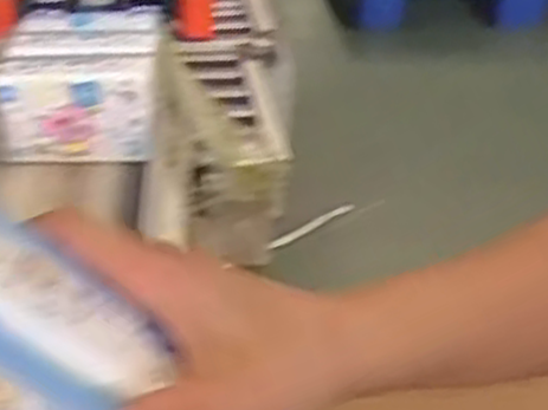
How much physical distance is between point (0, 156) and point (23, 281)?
0.613 m

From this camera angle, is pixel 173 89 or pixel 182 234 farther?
pixel 173 89

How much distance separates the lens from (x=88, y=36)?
915 millimetres

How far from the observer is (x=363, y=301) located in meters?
0.335

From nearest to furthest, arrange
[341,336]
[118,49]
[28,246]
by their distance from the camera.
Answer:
[28,246], [341,336], [118,49]

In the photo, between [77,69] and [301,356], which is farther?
[77,69]

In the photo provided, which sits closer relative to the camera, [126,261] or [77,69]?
[126,261]

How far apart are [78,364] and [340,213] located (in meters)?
2.081

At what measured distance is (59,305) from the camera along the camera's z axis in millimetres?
276

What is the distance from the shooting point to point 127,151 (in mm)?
861

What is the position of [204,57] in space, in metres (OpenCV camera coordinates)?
(-0.141, -0.299, 1.913)

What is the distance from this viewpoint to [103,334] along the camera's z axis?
11.07 inches

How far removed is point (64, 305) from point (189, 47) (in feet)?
5.366

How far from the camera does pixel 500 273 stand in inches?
14.21

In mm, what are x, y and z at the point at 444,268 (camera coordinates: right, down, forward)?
(61, 23, 357)

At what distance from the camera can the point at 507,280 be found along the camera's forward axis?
0.359 metres

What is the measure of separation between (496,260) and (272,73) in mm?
1499

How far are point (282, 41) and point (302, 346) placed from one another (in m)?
1.693

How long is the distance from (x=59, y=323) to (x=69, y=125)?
0.596 m

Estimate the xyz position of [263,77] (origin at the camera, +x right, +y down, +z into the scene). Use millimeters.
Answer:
(-22, -241, 1801)

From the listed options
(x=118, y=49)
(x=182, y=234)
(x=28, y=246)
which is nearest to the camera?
(x=28, y=246)

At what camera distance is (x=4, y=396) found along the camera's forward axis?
0.230 metres

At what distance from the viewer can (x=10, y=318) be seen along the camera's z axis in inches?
10.15
